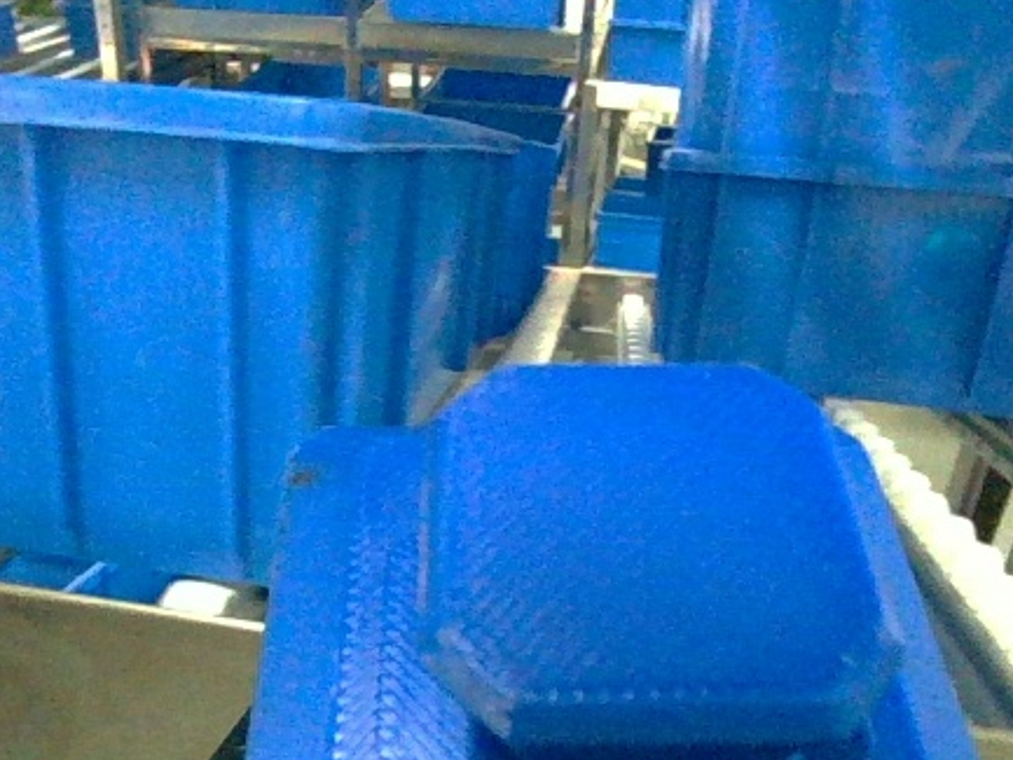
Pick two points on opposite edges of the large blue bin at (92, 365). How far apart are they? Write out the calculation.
Real size ≈ 16.7 cm
Endpoints: (77, 557), (114, 86)
Size in the image = √((114 - 77)² + (557 - 86)²) = 472 px
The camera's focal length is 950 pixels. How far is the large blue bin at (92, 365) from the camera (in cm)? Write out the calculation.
Distance from the camera = focal length · real size / size in the image = 950 · 16.7 / 472 = 33.6 cm
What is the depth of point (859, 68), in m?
0.637
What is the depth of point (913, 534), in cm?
49.4
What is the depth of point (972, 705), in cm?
33.1
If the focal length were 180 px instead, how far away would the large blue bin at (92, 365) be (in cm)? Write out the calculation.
Distance from the camera = focal length · real size / size in the image = 180 · 16.7 / 472 = 6.4 cm
